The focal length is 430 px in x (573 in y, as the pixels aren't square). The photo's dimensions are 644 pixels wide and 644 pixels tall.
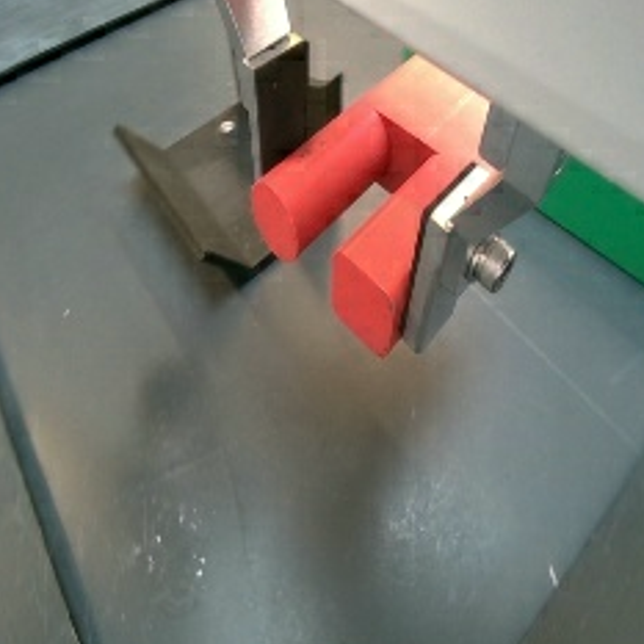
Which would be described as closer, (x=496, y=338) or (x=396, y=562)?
(x=396, y=562)

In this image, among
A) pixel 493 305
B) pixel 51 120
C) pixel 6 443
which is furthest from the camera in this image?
pixel 51 120

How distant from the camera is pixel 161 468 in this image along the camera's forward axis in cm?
22.4

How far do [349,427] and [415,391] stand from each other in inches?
1.60

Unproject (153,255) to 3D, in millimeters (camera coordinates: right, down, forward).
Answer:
(-114, -34, 291)

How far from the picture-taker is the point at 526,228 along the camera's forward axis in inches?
11.60

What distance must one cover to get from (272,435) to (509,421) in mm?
127

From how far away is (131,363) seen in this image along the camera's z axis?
25.3cm

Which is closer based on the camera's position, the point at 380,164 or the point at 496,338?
the point at 380,164

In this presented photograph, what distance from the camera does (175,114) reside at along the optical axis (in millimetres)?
361

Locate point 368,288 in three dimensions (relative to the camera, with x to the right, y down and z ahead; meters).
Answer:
(0.015, -0.008, 0.137)

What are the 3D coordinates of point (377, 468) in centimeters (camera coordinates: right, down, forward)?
(2.8, 5.6, 22.1)

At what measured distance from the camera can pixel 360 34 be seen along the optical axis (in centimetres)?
41.1

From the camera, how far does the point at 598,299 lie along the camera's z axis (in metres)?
0.266

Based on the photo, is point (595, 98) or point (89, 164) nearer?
point (595, 98)

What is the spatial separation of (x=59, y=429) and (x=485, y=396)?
235mm

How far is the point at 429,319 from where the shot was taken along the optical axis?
0.432 feet

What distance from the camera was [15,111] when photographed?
0.369 m

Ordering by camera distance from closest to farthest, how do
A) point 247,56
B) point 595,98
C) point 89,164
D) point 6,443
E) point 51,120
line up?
point 595,98, point 247,56, point 6,443, point 89,164, point 51,120

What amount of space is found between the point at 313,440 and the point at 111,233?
18.5 cm

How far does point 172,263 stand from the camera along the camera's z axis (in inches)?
11.29

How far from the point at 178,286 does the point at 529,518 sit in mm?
224

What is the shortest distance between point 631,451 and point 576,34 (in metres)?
0.224
